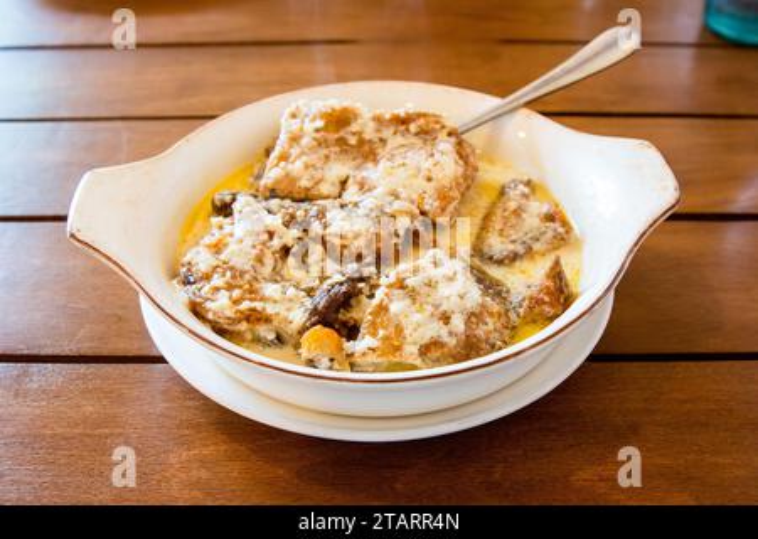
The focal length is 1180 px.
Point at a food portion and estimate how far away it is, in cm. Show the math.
Pixel: (376, 246)
Endpoints: (184, 243), (578, 250)
Size in pixels = sqrt((578 - 184)^2 + (250 - 243)^2) = 394 px
Actual size: about 15.8 cm
Depth = focal length * actual size / size in pixels = 1180 * 15.8 / 394 = 47.3 cm
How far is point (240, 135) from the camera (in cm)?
52.9
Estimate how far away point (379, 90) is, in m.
0.547
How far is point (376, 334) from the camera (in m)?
0.429
